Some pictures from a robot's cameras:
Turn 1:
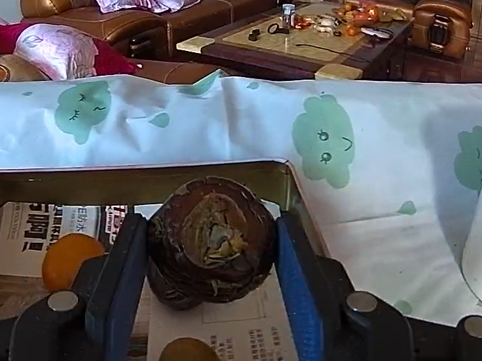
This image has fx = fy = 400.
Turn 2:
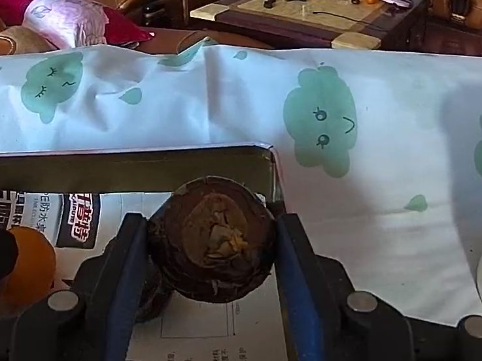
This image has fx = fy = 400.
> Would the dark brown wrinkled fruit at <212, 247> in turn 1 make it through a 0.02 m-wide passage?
no
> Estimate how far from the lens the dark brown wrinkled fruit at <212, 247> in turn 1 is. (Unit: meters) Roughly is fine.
Estimated at 0.11 m.
